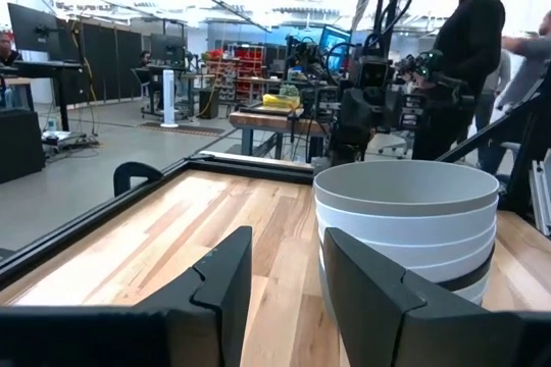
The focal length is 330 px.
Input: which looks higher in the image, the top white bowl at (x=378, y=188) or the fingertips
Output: the top white bowl at (x=378, y=188)
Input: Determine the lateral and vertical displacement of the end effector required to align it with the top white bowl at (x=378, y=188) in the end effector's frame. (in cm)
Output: 11.5 cm to the right, then 7.1 cm down
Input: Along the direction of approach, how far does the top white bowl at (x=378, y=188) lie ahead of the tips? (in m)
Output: approx. 0.246 m
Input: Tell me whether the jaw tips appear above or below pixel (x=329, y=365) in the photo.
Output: above
